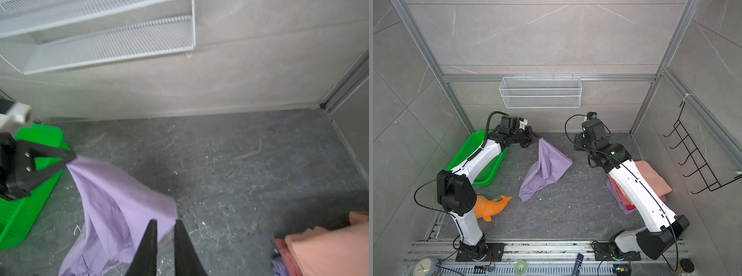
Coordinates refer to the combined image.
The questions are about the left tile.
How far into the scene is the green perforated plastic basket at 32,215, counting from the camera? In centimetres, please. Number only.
40.6
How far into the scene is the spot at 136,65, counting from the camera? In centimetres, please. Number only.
45.6
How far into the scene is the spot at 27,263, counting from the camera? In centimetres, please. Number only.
37.3
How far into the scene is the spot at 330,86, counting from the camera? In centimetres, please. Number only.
53.4
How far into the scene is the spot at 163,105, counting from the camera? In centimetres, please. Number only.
59.5
